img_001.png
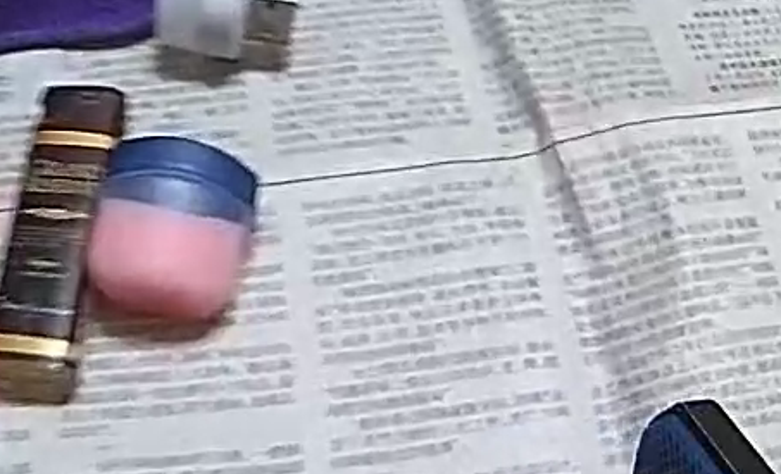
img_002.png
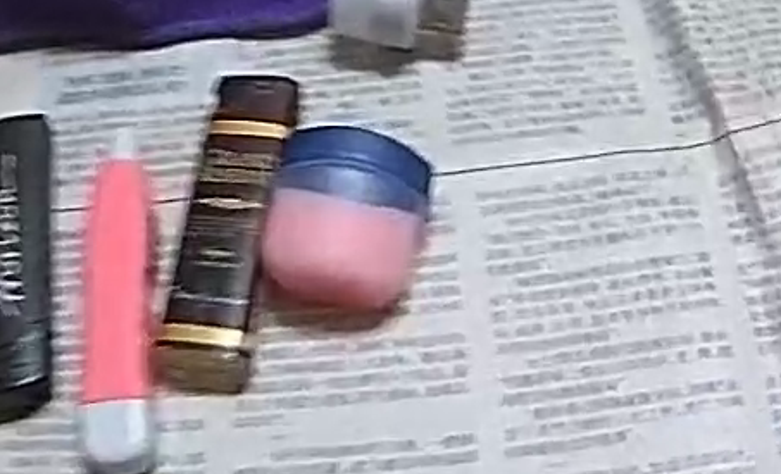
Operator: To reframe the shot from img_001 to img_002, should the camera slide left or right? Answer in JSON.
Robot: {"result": "left"}
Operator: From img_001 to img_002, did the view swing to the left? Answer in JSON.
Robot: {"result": "yes"}
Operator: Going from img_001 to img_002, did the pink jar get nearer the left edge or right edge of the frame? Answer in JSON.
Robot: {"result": "right edge"}
